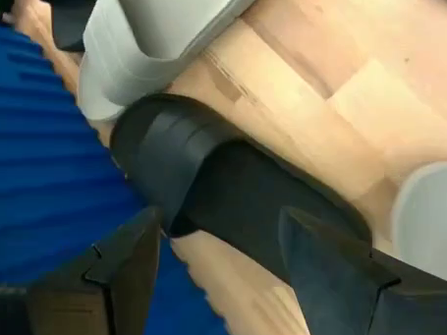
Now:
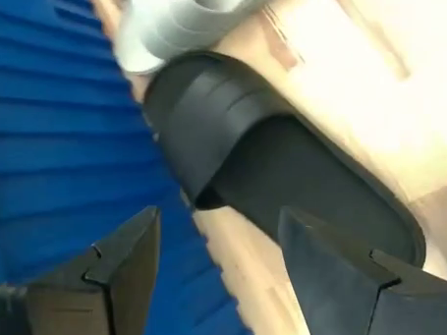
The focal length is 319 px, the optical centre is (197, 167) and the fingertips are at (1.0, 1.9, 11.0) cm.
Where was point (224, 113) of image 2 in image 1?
[184, 146]
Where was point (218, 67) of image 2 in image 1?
[173, 106]
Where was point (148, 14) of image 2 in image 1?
[104, 68]
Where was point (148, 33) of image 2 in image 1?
[107, 85]
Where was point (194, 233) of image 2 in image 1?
[174, 261]
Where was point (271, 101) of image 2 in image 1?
[224, 130]
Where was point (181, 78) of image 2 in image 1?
[141, 119]
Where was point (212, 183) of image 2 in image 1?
[183, 209]
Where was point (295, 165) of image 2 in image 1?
[253, 183]
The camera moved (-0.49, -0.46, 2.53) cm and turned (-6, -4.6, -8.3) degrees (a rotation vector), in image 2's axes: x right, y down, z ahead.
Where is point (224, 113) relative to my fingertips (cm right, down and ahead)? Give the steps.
Match in image 1: (184, 146)
Lens distortion: small
Corrected for the turn = (184, 146) rotated by (6, 4.6, 8.3) degrees = (215, 112)
Parallax in x = 215 − 224 = -9 px, too small to triangulate
Depth by eye ≈ 22.6 cm
Right of the camera = (x − centre x) × depth ÷ focal length = (224 − 197) × 22.6 ÷ 319 = 1.9 cm
Down from the camera = (y − centre y) × depth ÷ focal length = (113 − 167) × 22.6 ÷ 319 = -3.8 cm
From the fingertips = (right, down, depth) − fingertips = (1.9, -3.8, 22.6) − (1.0, 1.9, 11.0) = (0.9, -5.7, 11.6) cm
Between the fingers? no
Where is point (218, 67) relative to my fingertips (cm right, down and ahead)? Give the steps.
Match in image 1: (173, 106)
Lens distortion: small
Corrected for the turn = (173, 106) rotated by (6, 4.6, 8.3) degrees = (210, 70)
Parallax in x = 210 − 218 = -8 px, too small to triangulate
Depth by eye ≈ 25.2 cm
Right of the camera = (x − centre x) × depth ÷ focal length = (218 − 197) × 25.2 ÷ 319 = 1.7 cm
Down from the camera = (y − centre y) × depth ÷ focal length = (67 − 167) × 25.2 ÷ 319 = -7.9 cm
From the fingertips = (right, down, depth) − fingertips = (1.7, -7.9, 25.2) − (1.0, 1.9, 11.0) = (0.7, -9.8, 14.2) cm
Between the fingers? no
